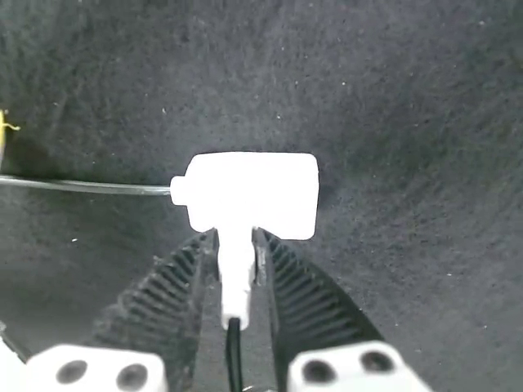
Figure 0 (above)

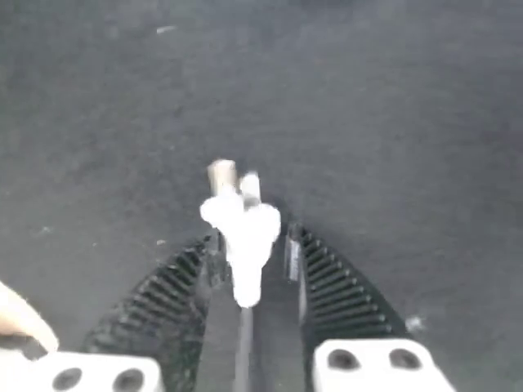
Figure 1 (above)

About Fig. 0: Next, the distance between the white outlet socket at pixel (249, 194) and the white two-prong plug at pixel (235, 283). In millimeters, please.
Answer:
~32mm
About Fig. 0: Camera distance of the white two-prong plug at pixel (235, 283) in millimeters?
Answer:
~121mm
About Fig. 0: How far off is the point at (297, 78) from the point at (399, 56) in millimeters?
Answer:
~33mm
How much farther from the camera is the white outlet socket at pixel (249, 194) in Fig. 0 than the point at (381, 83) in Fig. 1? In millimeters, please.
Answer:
33mm
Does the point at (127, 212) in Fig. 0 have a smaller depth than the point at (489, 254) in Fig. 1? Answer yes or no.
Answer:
no
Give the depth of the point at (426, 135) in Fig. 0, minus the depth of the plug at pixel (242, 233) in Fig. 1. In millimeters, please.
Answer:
21mm
